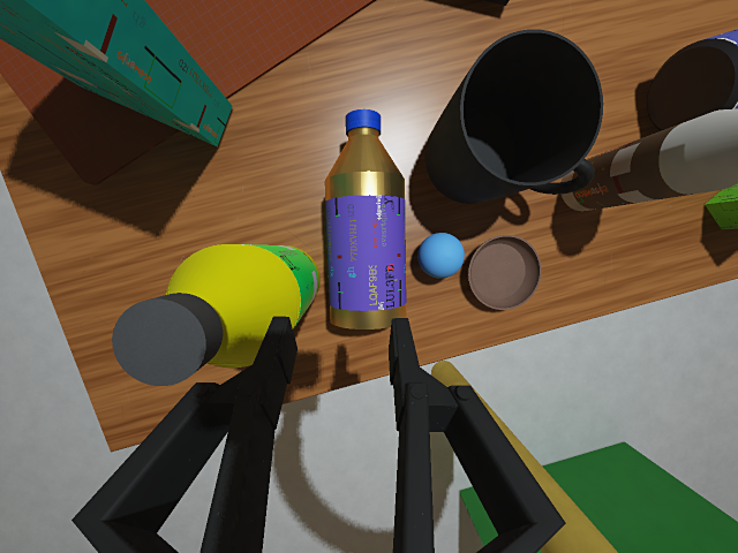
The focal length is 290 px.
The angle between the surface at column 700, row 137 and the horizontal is 69 deg.
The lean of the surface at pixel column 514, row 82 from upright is 1 deg.
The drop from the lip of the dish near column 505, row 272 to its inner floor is 1.3 centimetres.
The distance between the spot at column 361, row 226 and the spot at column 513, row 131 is 18.8 centimetres.
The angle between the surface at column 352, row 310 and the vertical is 65 deg.
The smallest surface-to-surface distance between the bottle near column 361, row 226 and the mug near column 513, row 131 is 3.2 centimetres.
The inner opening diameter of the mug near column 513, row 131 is 9.3 centimetres.
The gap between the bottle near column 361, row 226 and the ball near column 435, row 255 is 1.6 centimetres.
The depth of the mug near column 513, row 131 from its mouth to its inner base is 9.5 centimetres.
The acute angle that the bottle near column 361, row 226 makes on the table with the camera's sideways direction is 89 deg.
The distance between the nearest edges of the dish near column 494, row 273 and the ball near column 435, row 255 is 1.1 centimetres.
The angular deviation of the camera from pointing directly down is 7 deg.
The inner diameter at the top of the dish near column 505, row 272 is 7.0 centimetres.
